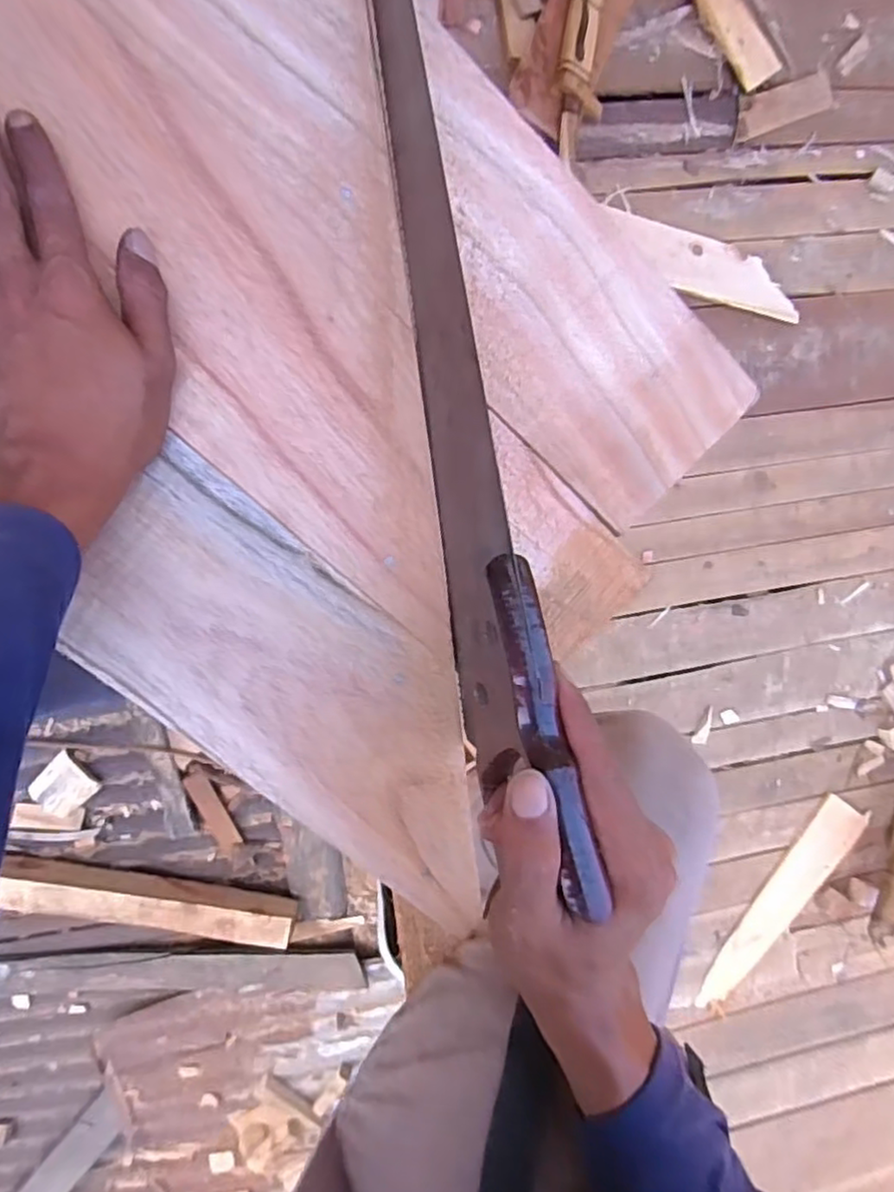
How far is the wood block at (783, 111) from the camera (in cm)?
116.2
